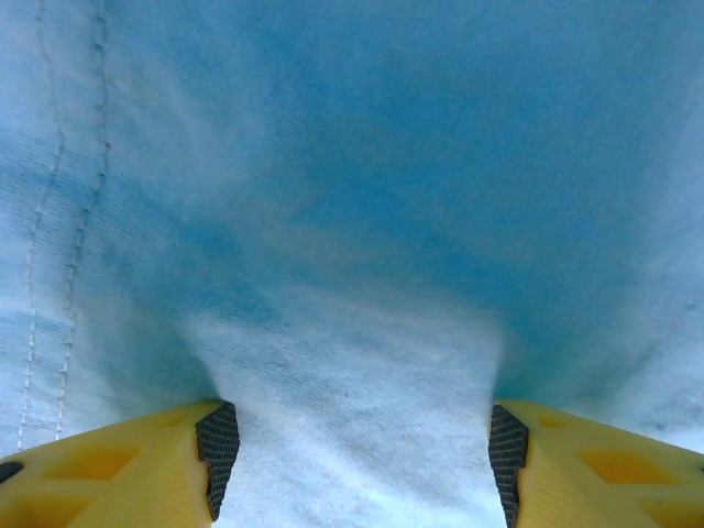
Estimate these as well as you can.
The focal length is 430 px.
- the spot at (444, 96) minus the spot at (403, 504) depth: -35 mm
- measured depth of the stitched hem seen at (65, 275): 78 mm
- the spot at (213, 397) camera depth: 89 mm
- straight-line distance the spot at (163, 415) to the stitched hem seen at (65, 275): 32 mm
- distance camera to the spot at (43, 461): 64 mm
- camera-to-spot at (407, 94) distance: 67 mm
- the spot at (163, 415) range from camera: 80 mm
